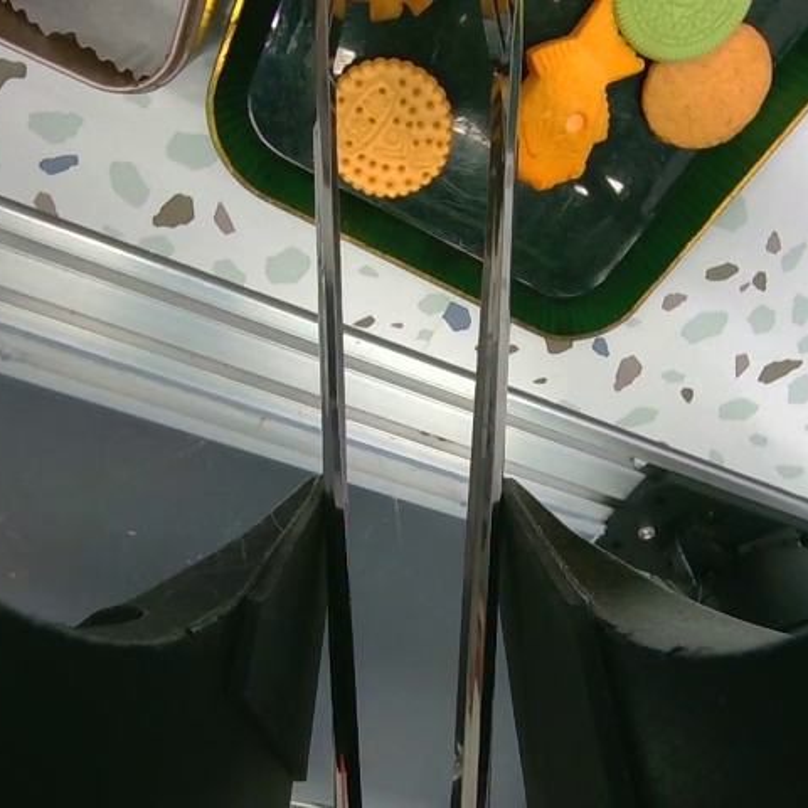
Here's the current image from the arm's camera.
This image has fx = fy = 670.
**Question:** Which way should the green round slide to get closer to the centre of the photo, left or right?
**Answer:** Left

**Question:** If this photo were printed across a two-page spread, which page would the green round be on, right or left?
**Answer:** Right

